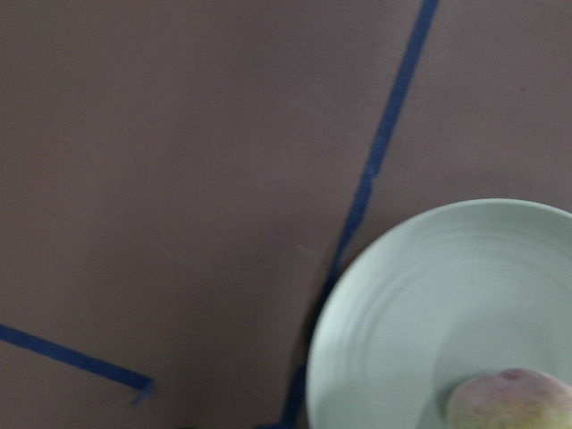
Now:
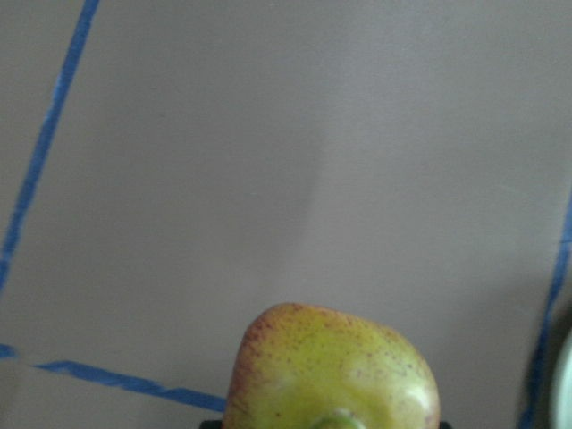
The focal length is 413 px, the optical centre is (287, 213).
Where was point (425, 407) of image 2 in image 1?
moved
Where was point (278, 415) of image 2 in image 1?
out of view
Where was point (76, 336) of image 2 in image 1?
out of view
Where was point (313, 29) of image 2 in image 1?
out of view
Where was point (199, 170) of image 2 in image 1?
out of view
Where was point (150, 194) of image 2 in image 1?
out of view
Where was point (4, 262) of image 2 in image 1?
out of view
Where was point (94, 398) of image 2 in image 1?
out of view
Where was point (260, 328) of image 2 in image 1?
moved
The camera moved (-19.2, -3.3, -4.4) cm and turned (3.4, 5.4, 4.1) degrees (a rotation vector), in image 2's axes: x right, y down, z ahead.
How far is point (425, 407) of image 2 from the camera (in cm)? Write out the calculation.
In image 1: it moved, so can't triangulate
Depth by eye ≈ 13.9 cm
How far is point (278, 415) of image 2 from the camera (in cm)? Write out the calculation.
In image 1: out of view, so can't triangulate
Depth by eye ≈ 13.4 cm
